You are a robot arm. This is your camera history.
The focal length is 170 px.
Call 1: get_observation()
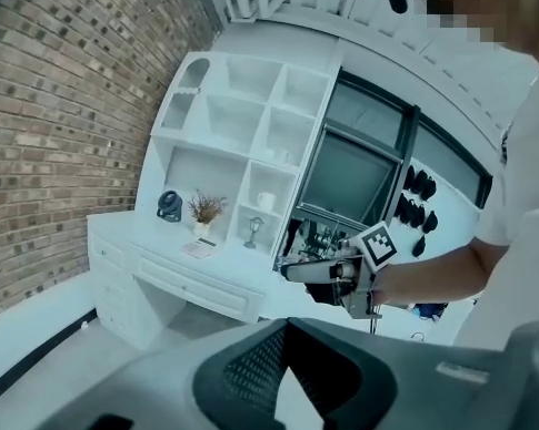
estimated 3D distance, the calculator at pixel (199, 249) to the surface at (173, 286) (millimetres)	194
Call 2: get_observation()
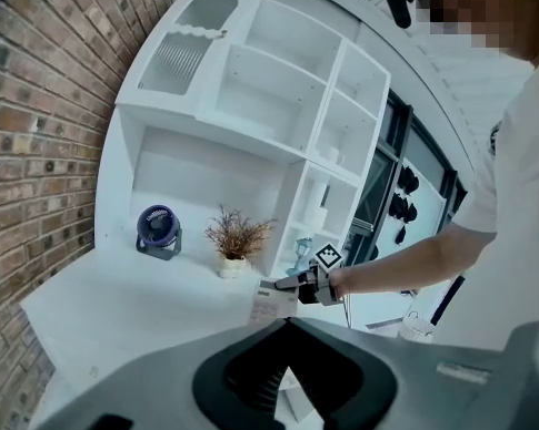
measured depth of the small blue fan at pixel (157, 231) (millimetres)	556
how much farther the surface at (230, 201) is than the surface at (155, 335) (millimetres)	569
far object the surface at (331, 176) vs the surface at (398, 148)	surface at (398, 148)
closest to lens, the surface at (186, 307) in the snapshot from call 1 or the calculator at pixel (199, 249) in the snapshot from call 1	calculator at pixel (199, 249) in the snapshot from call 1
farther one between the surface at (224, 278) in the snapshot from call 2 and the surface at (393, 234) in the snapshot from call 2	surface at (393, 234) in the snapshot from call 2
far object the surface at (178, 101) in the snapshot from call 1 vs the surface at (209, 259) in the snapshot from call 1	surface at (178, 101) in the snapshot from call 1
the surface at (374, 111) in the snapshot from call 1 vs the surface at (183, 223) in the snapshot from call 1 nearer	surface at (183, 223) in the snapshot from call 1
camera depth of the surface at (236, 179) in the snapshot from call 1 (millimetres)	1195
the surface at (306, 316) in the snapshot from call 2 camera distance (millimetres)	473
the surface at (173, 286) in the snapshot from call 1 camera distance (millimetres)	606
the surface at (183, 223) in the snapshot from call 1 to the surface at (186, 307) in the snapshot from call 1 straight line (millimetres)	757
